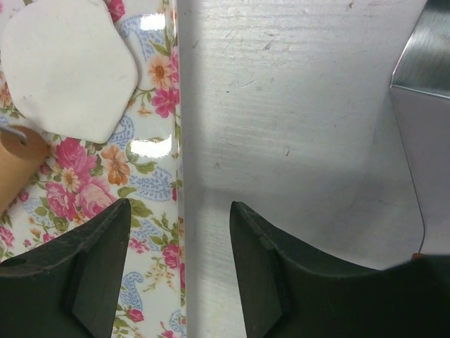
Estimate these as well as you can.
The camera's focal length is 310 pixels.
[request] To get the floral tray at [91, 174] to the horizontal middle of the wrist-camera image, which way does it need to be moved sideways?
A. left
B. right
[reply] B
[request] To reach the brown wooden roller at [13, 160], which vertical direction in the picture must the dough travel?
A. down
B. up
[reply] A
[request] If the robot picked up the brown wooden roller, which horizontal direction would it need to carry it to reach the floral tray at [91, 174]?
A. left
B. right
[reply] B
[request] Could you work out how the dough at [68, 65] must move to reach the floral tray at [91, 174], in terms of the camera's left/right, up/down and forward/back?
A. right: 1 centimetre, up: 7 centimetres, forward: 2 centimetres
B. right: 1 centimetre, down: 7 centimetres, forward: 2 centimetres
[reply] B
